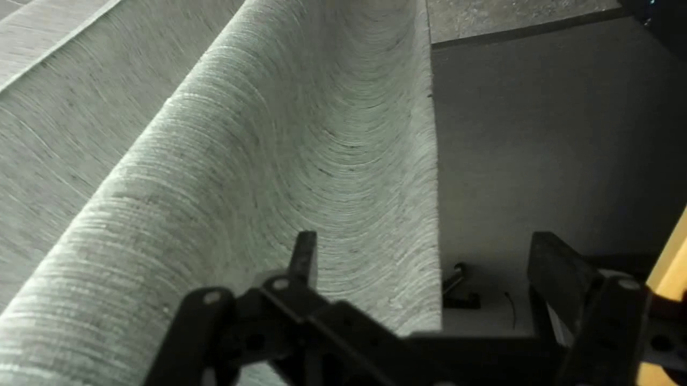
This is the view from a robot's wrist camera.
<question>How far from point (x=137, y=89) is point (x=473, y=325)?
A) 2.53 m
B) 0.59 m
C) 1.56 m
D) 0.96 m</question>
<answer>A</answer>
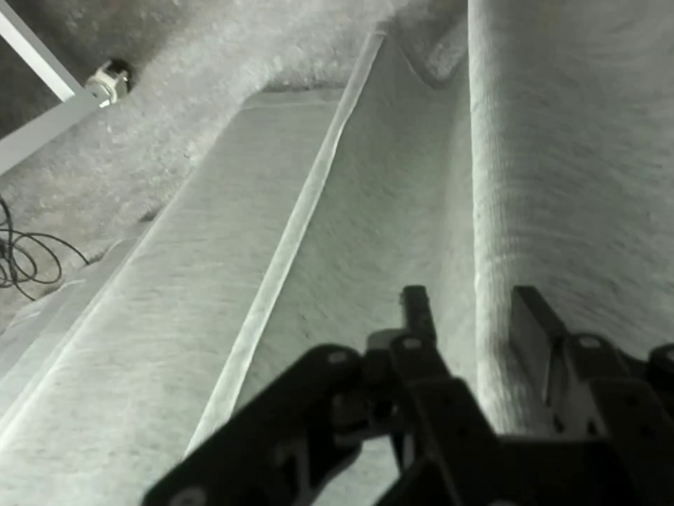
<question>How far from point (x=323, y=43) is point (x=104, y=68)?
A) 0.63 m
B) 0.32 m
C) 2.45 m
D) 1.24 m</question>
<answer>A</answer>
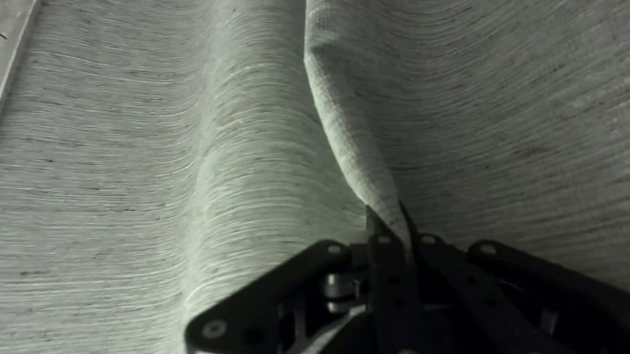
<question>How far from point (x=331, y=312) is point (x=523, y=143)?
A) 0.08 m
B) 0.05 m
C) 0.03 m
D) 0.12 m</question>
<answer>D</answer>
